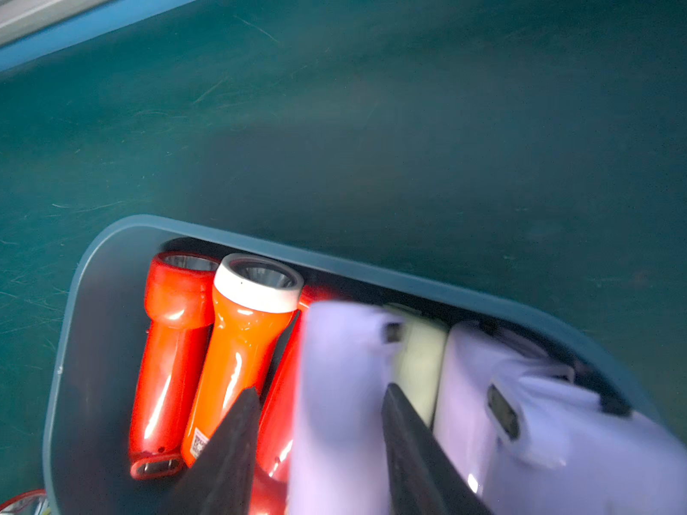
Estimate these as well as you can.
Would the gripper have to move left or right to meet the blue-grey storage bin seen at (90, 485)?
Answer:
left
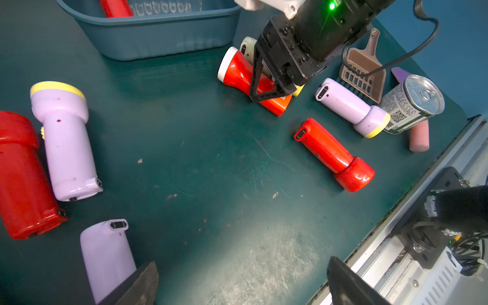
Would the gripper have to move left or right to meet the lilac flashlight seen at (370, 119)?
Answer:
right
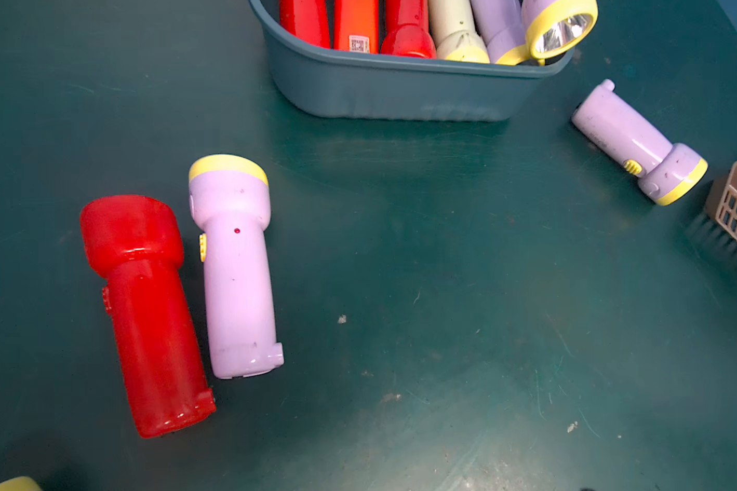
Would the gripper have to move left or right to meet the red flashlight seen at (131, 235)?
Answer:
left
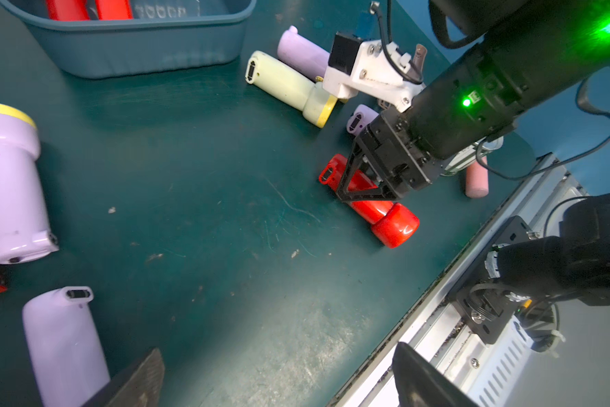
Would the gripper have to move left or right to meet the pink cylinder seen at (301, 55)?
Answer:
right
